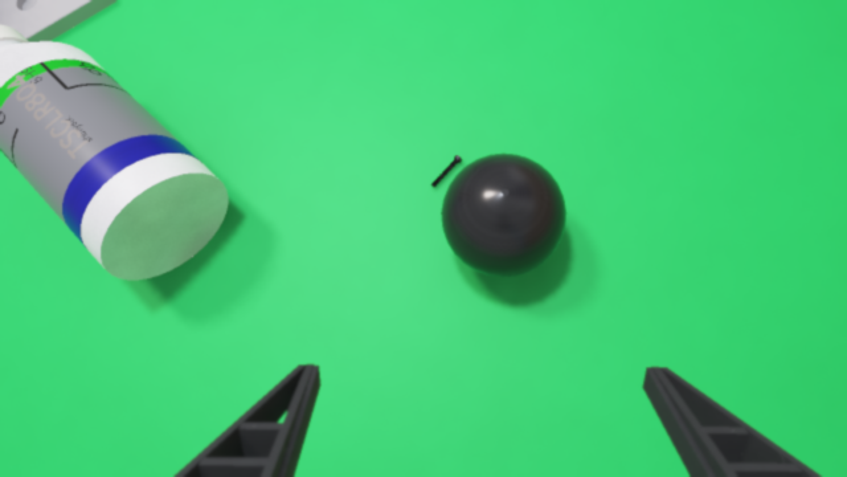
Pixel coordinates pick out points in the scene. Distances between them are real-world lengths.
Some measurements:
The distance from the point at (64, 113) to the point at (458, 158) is 18.7 centimeters.
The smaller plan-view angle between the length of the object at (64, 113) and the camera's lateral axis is 43°.
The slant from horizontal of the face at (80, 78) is 44°.
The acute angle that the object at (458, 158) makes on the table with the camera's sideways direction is 47°.
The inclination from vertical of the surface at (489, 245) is 41°.
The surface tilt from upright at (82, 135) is 79°.
